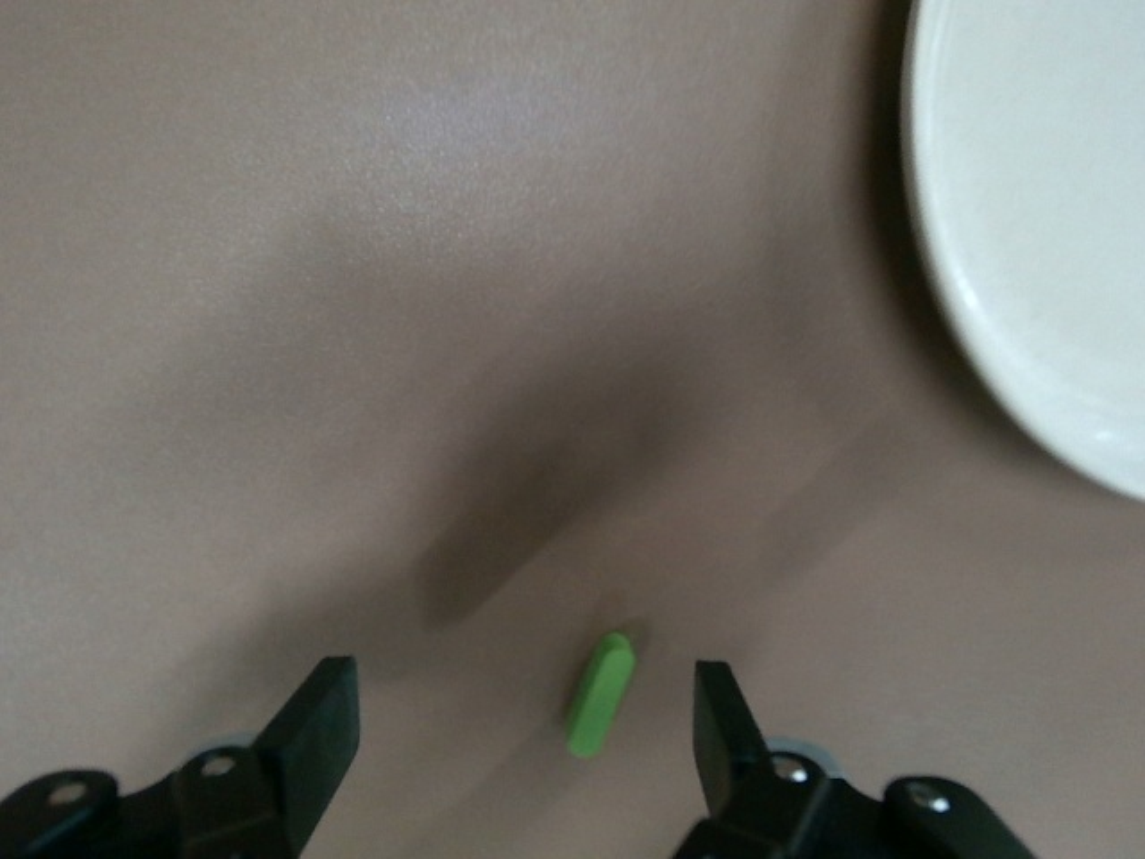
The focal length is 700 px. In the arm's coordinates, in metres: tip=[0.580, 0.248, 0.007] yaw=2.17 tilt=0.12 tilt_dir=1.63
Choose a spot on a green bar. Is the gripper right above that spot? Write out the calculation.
Green bar: pixel (602, 693)
Spot straight below the gripper: (528, 654)
Offset right in the picture ≈ 0.018 m
Offset up in the picture ≈ -0.009 m
Picture right, in the arm's axes = (cos(yaw), sin(yaw)) = (cos(2.17), sin(2.17)) = (-0.564, 0.826)
Picture up, in the arm's axes = (-sin(yaw), cos(yaw)) = (-0.826, -0.564)
Move = offset right × picture right + offset up × picture up = 0.018 × (-0.564, 0.826) + (-0.009) × (-0.826, -0.564) = (-0.003, 0.020) m
Target = tip + move = (0.580, 0.248) + (-0.003, 0.020) = (0.577, 0.268) m
Distance to move = √((-0.003)² + 0.020²) = 0.02022 m
Lined up (within 0.02 m)? 0.02022 ≥ 0.02, so no
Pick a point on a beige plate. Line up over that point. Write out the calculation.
Beige plate: pixel (1056, 269)
Spot straight below the gripper: (528, 654)
Offset right in the picture ≈ 0.132 m
Offset up in the picture ≈ 0.096 m
Picture right, in the arm's axes = (cos(yaw), sin(yaw)) = (cos(2.17), sin(2.17)) = (-0.564, 0.826)
Picture up, in the arm's axes = (-sin(yaw), cos(yaw)) = (-0.826, -0.564)
Move = offset right × picture right + offset up × picture up = 0.132 × (-0.564, 0.826) + 0.096 × (-0.826, -0.564) = (-0.154, 0.055) m
Target = tip + move = (0.580, 0.248) + (-0.154, 0.055) = (0.426, 0.303) m
Distance to move = √((-0.154)² + 0.055²) = 0.164 m
Lined up before moving (within 0.02 m)? 0.164 ≥ 0.02, so no
